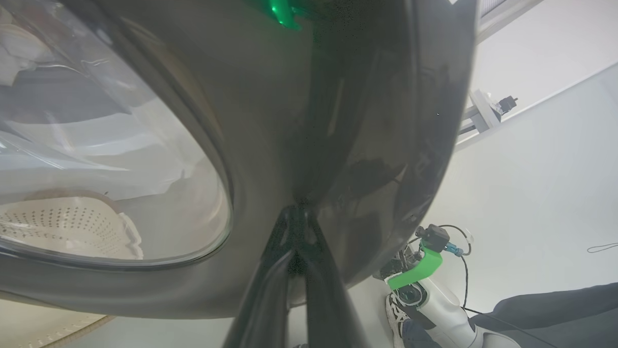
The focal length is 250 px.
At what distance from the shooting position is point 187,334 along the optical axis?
1.774 feet

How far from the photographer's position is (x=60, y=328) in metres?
0.42

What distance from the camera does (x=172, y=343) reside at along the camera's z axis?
1.686 feet

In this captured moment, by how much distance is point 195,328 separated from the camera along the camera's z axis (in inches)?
21.86

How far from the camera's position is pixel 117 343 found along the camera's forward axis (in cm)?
45.3

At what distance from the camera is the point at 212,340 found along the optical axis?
1.849 feet

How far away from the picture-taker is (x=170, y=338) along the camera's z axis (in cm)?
51.6

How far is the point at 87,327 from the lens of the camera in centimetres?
44.2
